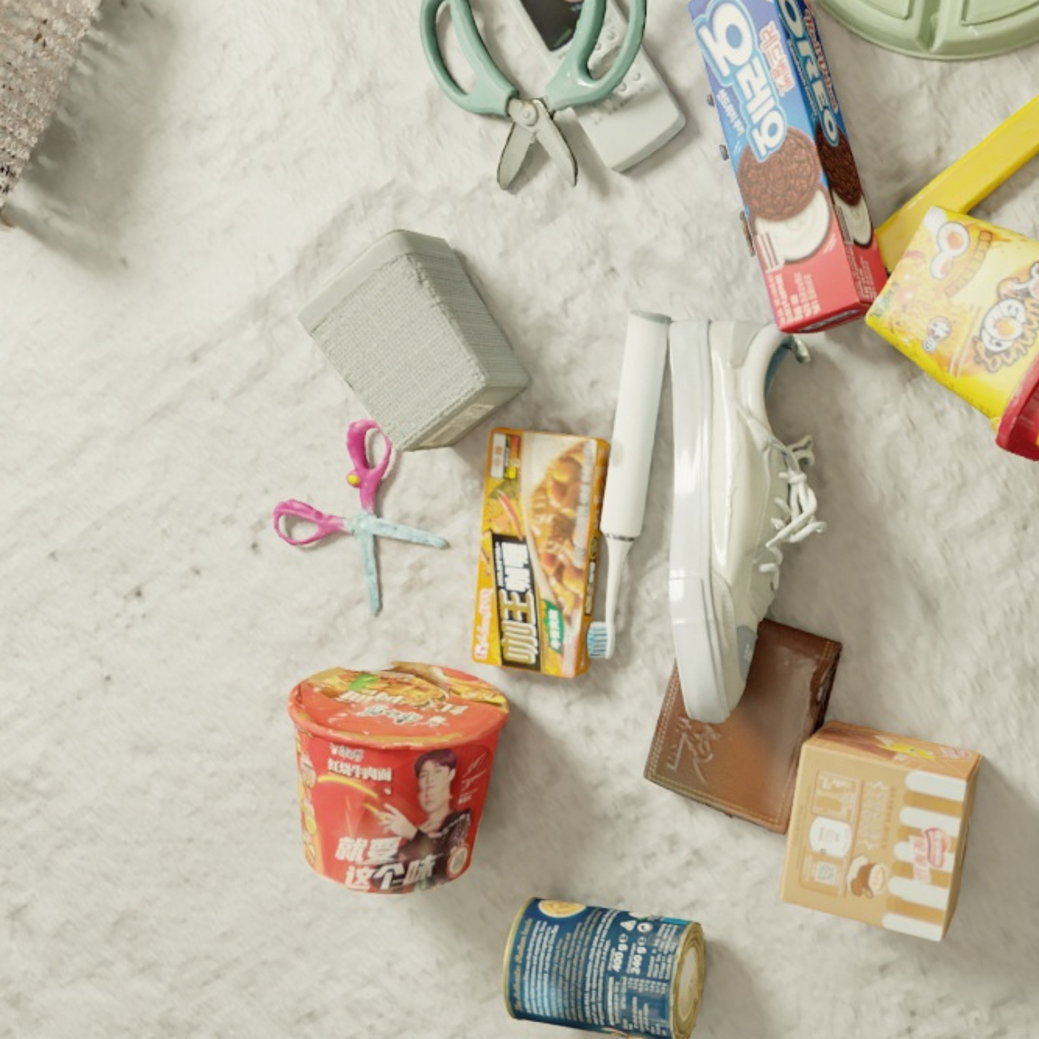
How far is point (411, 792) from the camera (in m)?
0.848
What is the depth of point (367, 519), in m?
0.960
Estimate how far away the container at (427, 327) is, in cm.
90.9
